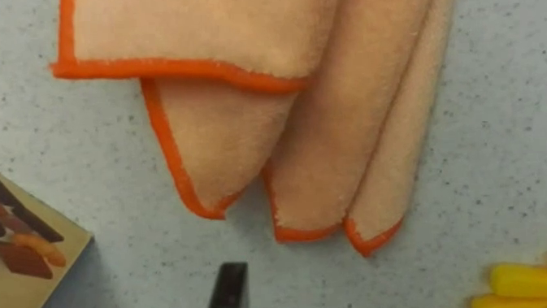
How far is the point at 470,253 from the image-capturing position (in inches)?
10.41

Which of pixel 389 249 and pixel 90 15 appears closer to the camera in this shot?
pixel 90 15

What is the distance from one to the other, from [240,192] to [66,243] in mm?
96

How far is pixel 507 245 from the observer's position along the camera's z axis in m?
0.261

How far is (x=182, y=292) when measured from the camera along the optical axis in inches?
11.49

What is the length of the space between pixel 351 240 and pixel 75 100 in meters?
0.132

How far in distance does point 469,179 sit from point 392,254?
0.049m

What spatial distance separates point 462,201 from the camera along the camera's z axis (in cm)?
25.5

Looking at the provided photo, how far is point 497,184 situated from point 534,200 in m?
0.018

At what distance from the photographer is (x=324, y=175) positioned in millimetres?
234

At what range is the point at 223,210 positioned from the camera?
22.4 centimetres

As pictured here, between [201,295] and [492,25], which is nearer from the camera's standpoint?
[492,25]

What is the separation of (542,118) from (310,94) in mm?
97

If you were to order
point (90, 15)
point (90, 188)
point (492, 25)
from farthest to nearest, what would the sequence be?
point (90, 188) → point (492, 25) → point (90, 15)

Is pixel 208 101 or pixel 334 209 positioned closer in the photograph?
pixel 208 101

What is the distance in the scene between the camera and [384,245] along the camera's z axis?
0.880 feet

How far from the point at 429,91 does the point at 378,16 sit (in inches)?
1.47

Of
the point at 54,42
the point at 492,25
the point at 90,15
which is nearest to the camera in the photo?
the point at 90,15

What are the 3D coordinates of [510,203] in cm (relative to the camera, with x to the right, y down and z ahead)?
(10.2, 2.1, 25.3)

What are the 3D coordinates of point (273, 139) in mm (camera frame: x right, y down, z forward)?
(0, -5, 215)

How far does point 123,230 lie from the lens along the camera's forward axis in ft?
0.926

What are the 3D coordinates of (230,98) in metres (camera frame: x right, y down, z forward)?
(-0.014, -0.018, 0.205)

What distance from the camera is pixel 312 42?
19.7 cm
